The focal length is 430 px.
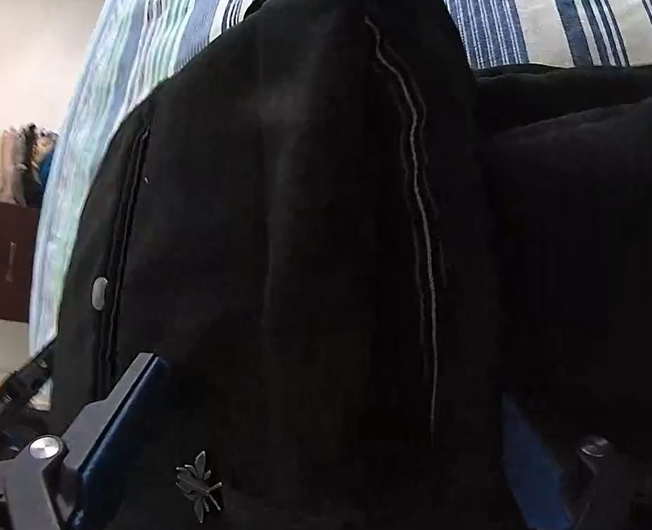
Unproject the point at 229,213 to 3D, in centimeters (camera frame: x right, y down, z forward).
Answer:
(-2.3, -1.2, 10.1)

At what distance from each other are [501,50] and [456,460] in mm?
125

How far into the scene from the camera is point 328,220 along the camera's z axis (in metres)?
0.080

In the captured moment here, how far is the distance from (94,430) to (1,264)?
1.480m

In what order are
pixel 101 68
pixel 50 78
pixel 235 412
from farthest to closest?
1. pixel 50 78
2. pixel 101 68
3. pixel 235 412

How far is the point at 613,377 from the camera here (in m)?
0.075

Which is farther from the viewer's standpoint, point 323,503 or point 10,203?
point 10,203

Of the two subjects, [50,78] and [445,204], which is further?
[50,78]

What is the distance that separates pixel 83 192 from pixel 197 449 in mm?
429

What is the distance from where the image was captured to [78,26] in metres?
1.713

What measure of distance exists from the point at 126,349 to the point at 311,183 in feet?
0.271

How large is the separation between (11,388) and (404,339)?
248 millimetres

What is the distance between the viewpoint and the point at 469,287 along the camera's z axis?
0.269 ft

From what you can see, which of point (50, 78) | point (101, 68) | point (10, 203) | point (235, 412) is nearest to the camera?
point (235, 412)

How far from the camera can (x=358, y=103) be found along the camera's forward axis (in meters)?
0.080

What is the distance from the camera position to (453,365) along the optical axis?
0.266 feet

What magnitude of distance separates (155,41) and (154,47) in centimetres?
1.1

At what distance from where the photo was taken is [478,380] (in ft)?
0.264

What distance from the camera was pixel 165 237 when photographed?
11.1 centimetres

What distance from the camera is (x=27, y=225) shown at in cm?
120.1

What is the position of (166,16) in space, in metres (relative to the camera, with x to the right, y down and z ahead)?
(-0.164, -0.255, 0.370)

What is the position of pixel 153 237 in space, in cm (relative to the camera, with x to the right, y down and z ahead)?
(-4.8, -0.7, 11.4)
